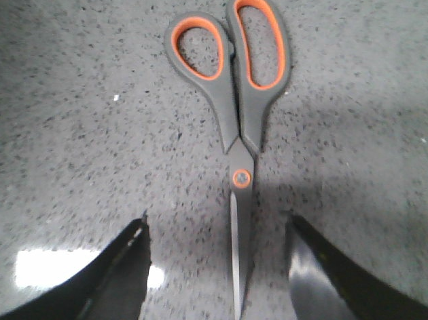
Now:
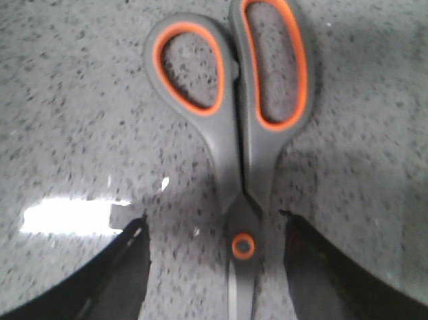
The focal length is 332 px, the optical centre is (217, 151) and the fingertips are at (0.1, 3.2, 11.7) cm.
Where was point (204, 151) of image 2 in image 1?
[209, 110]
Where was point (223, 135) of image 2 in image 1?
[224, 95]
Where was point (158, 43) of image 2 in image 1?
[175, 31]
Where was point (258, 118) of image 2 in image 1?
[249, 81]
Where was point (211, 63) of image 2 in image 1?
[213, 48]
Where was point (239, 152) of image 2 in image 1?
[236, 108]
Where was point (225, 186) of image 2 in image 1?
[226, 132]
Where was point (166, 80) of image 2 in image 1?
[180, 57]
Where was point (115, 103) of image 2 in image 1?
[142, 77]
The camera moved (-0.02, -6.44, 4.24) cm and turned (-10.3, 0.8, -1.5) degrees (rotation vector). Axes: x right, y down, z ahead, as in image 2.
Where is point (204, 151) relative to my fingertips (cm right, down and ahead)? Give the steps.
In image 1: (209, 110)
Lens distortion: small
Without the rotation = (209, 110) rotated by (10.3, -0.8, 1.5) degrees = (206, 47)
Disparity in y = 47 - 151 = -104 px
Pixels from centre = 47 - 151 = -104 px
Depth = (focal length · move down - pixels from centre · move ahead) / disparity = (332 · (-6.44) - (-104) · 4.24) / (-104) = (-2138.08 - (-440.96)) / (-104) = -1697.12 / (-104) = 16.3 cm
Right of the camera = (x - centre x) · depth / focal length = (204 - 217) · 16.3 / 332 = -0.6 cm
Down from the camera = (y - centre y) · depth / focal length = (151 - 151) · 16.3 / 332 = 0.0 cm
Offset = (right, down, depth) - fingertips = (-0.6, 0.0, 16.3) - (0.1, 3.2, 11.7) = (-0.7, -3.2, 4.6) cm
Between the fingers? no
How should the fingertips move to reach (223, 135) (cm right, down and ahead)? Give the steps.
In image 1: (224, 95)
Lens distortion: small
Without the rotation = (224, 95) rotated by (10.3, -0.8, 1.5) degrees = (222, 31)
Disparity in y = 31 - 135 = -104 px
Pixels from centre = 31 - 151 = -120 px
Depth = (focal length · move down - pixels from centre · move ahead) / disparity = (332 · (-6.44) - (-120) · 4.24) / (-104) = (-2138.08 - (-508.8)) / (-104) = -1629.28 / (-104) = 15.7 cm
Right of the camera = (x - centre x) · depth / focal length = (223 - 217) · 15.7 / 332 = 0.3 cm
Down from the camera = (y - centre y) · depth / focal length = (135 - 151) · 15.7 / 332 = -0.8 cm
Offset = (right, down, depth) - fingertips = (0.3, -0.8, 15.7) - (0.1, 3.2, 11.7) = (0.2, -4.0, 4.0) cm
Between the fingers? no
